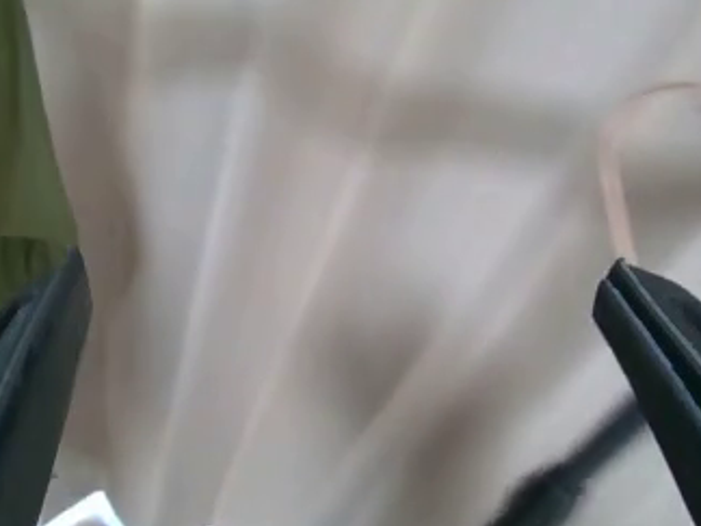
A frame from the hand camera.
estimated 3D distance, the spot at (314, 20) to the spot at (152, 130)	15.8 centimetres
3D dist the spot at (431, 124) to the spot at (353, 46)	9.0 centimetres
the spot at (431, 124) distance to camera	55.4 centimetres
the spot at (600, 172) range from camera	59.1 centimetres
